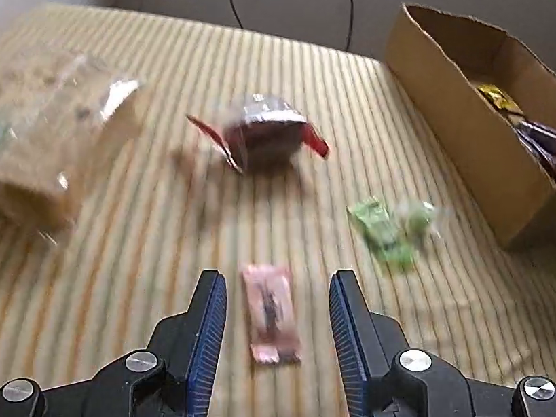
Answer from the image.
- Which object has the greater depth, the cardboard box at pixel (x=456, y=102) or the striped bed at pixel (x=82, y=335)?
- the cardboard box
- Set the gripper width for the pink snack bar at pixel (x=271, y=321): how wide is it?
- Around 0.021 m across.
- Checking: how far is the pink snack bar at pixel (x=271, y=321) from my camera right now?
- Maybe 0.177 m.
